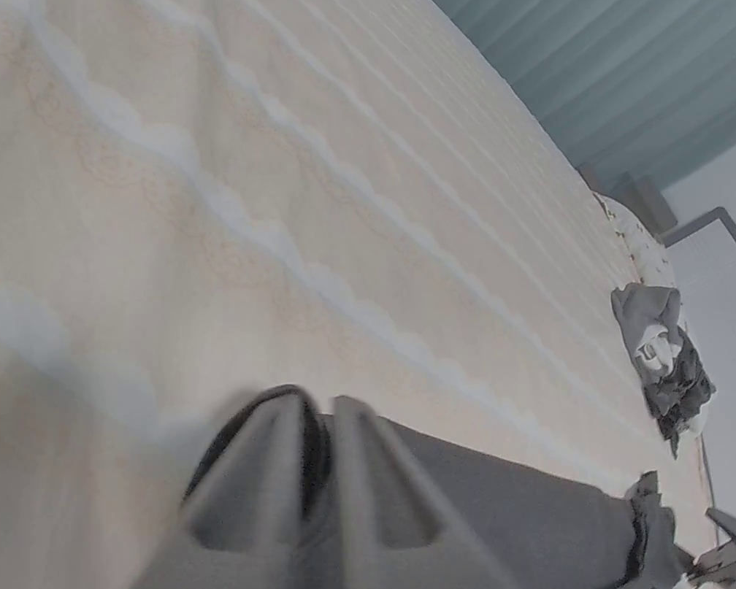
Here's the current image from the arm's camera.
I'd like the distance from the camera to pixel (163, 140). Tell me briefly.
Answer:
About 4.5 inches from the camera.
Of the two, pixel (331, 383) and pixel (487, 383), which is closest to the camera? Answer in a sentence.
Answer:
Pixel (331, 383) is nearer.
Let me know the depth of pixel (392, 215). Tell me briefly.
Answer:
8.4 inches, roughly.
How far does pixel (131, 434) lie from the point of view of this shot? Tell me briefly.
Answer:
3.4 inches.
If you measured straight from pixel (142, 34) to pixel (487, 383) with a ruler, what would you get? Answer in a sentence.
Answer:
I'd say 9.9 inches.
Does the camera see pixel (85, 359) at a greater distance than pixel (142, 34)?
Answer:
no
